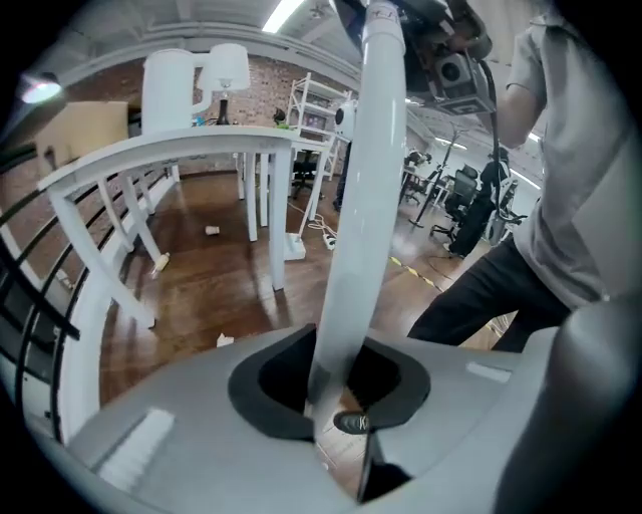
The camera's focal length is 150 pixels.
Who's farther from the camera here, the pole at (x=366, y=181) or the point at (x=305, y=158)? The point at (x=305, y=158)
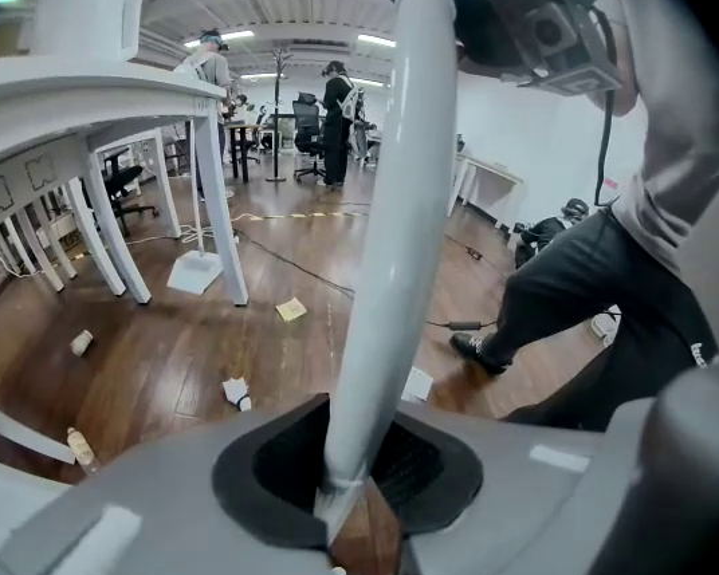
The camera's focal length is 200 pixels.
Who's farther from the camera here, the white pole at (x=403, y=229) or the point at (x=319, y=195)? The point at (x=319, y=195)
